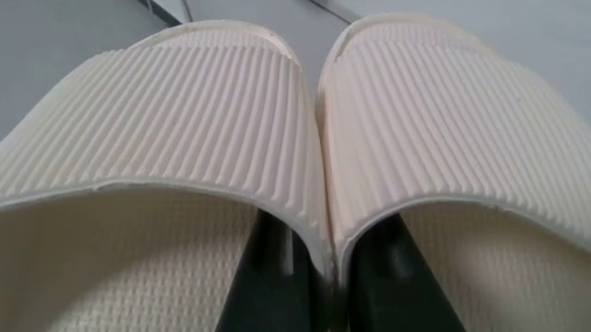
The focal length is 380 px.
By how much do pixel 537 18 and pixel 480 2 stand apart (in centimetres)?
4.2

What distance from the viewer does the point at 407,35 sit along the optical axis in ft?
0.562

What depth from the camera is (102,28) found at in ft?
4.655

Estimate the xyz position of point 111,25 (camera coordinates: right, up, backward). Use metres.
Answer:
(-0.684, 0.523, -1.423)

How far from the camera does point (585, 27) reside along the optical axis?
0.280m

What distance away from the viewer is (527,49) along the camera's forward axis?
269 millimetres

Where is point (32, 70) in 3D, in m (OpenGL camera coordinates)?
(-0.934, 0.337, -1.346)

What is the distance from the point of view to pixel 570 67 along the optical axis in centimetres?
26.2

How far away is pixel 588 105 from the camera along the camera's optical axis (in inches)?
9.72

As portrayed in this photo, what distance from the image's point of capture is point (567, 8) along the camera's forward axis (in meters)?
0.289

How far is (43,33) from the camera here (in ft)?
4.685

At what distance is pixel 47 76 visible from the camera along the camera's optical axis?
4.440ft

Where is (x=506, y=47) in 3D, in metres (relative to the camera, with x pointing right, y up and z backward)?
(0.149, 0.084, -0.271)
